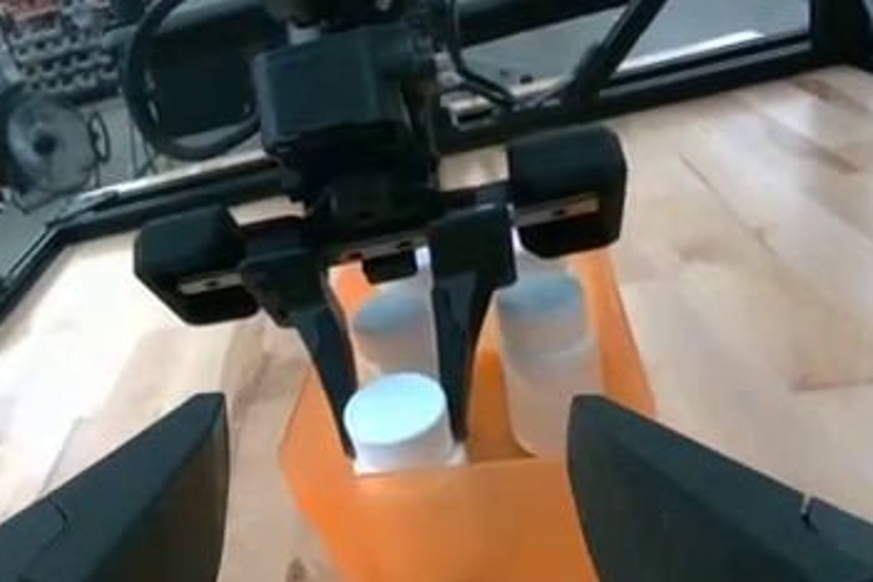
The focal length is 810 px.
Q1. How far is the bottle near (x=545, y=319) from the end of the gripper fingers, in centimetres?
A1. 22.4 cm.

